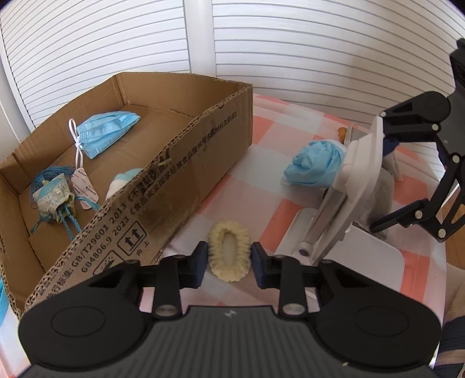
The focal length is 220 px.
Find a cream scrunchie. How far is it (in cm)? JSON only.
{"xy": [236, 271], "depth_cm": 13.8}
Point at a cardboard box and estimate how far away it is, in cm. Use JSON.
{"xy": [192, 130], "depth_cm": 13.8}
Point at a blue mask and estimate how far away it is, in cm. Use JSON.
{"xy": [97, 133], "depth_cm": 21.9}
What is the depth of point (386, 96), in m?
0.343
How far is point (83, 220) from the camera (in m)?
0.169
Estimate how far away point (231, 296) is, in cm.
14.6
